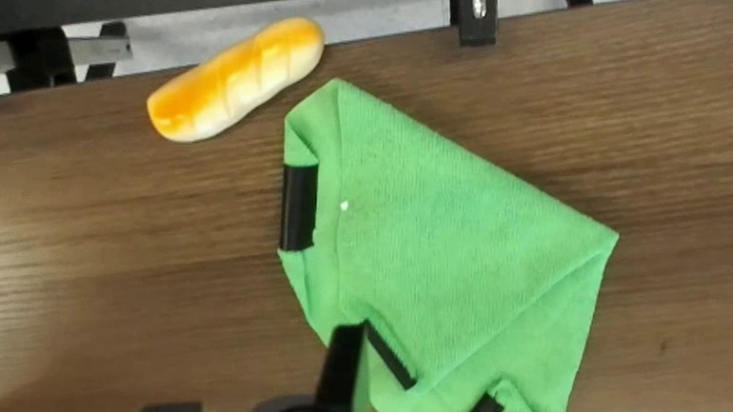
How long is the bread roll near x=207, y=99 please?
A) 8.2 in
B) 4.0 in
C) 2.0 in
B

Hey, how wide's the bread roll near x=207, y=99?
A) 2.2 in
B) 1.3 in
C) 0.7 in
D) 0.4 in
B

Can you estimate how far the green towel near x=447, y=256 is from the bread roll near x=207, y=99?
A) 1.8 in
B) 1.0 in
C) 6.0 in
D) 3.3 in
C

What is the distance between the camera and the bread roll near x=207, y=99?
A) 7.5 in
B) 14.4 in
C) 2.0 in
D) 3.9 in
B

